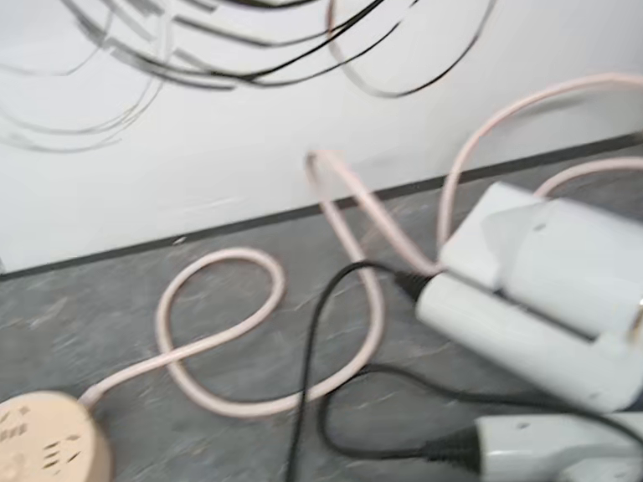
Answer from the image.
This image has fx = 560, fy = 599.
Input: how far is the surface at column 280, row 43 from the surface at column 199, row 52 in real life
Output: Around 6 centimeters
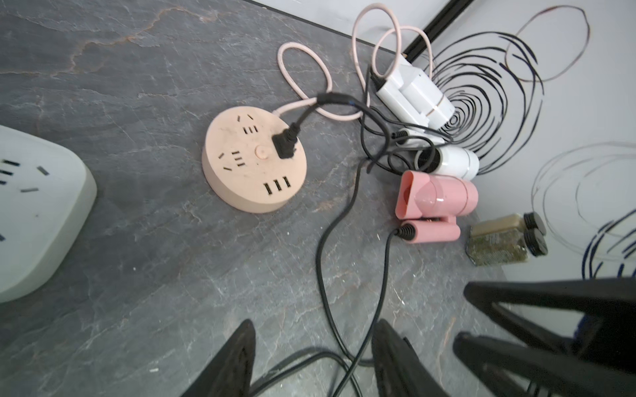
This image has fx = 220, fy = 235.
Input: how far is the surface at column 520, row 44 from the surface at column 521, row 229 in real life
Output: Around 37 centimeters
